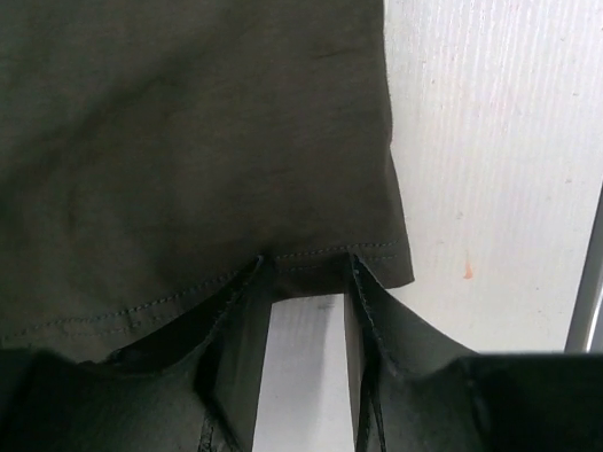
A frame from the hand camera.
Prompt: Report the depth value at the dark fabric at pixel (173, 98).
Response: about 5.2 inches

Prompt: What lateral offset do the fingertips have to make up to be aligned with the dark fabric at pixel (173, 98)?
Response: left 1.5 inches

